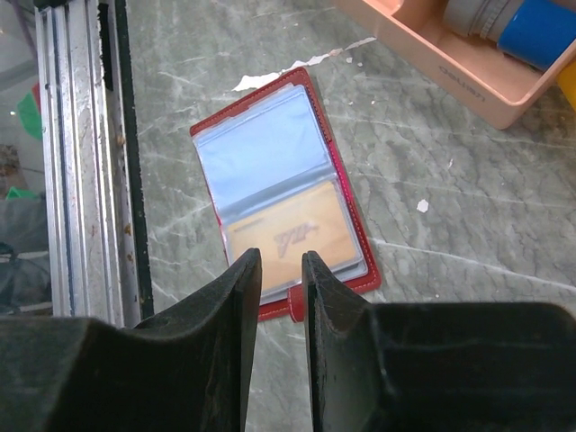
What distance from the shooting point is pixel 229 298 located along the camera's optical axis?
0.093 m

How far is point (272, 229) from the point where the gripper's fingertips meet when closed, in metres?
0.098

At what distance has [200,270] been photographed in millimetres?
279

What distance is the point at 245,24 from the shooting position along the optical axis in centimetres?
27.6

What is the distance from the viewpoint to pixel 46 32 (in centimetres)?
36.4

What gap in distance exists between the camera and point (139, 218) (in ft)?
1.048

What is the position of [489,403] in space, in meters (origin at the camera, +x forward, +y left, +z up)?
(0.029, -0.016, -0.016)

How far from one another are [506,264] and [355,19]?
183 millimetres

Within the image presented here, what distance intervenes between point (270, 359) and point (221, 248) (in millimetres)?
89

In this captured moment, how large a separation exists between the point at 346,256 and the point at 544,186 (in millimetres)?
119

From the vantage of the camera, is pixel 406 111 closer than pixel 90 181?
Yes

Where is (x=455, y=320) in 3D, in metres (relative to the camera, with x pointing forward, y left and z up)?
(0.033, -0.015, -0.010)

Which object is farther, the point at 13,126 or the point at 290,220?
the point at 13,126

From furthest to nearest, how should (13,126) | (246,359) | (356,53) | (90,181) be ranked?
1. (13,126)
2. (90,181)
3. (356,53)
4. (246,359)

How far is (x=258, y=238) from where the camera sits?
0.249m

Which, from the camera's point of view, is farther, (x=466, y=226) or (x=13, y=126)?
(x=13, y=126)

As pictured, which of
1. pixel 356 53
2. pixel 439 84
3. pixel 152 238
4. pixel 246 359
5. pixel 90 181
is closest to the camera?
pixel 246 359

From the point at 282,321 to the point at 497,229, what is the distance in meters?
0.150

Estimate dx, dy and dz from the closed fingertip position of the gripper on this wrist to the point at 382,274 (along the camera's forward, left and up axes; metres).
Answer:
(0.077, -0.059, -0.022)

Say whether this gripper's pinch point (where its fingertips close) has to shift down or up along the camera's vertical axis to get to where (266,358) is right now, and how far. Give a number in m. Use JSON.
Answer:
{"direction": "down", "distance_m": 0.087}

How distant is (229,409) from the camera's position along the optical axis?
0.253ft

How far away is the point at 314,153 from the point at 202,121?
0.317ft

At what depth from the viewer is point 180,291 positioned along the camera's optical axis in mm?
285

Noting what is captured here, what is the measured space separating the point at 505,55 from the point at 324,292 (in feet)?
0.641

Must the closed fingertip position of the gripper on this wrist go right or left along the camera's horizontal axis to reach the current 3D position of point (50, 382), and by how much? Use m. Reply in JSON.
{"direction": "left", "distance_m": 0.018}

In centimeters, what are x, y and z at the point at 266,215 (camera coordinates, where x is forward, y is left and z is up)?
(24.9, 2.0, -0.1)

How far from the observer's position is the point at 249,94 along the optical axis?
0.854 feet
